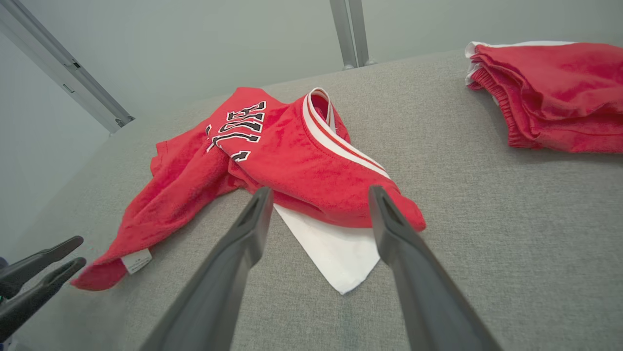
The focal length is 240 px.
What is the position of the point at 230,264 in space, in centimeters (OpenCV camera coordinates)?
(-2.4, 2.6, 7.0)

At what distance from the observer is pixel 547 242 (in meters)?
0.168

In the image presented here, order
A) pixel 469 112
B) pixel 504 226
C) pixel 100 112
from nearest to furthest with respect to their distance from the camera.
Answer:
pixel 504 226 → pixel 469 112 → pixel 100 112

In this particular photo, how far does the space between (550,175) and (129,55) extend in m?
1.105

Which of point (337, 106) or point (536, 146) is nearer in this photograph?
point (536, 146)

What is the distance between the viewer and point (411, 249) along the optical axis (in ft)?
0.244

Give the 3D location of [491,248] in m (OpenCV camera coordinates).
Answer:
(0.136, 0.055, 0.177)

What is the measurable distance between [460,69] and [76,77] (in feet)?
3.923

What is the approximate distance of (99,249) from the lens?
31.6 centimetres

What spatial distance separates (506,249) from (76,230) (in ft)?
1.791

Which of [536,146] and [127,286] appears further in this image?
[127,286]

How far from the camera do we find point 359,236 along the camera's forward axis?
0.689 ft

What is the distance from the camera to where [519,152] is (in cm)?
21.4

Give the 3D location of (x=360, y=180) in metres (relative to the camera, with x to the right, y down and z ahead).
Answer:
(0.040, 0.004, 0.190)

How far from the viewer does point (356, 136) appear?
289 millimetres

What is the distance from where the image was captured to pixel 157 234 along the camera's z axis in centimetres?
25.5

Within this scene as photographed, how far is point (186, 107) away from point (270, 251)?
0.453 m

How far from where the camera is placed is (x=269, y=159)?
224 millimetres

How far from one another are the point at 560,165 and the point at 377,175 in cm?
16.0

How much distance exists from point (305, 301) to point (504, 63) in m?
0.278

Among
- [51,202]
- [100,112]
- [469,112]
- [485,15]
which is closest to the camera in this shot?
[469,112]

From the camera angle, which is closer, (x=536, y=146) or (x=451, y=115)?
(x=536, y=146)

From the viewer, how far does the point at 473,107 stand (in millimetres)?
266
